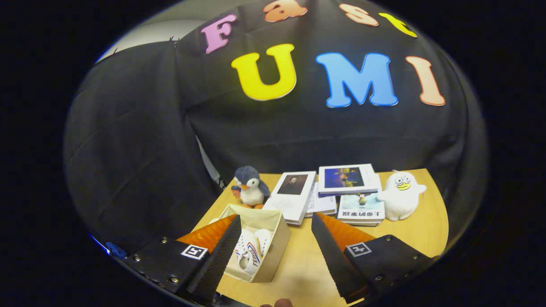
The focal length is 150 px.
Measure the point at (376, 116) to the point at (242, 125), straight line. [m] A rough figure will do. 0.73
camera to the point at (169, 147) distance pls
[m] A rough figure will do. 0.83
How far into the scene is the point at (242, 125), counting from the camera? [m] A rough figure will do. 0.85
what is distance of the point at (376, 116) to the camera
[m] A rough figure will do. 0.54
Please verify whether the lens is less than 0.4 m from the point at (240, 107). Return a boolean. False
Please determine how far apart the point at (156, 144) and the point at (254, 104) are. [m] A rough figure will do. 0.71
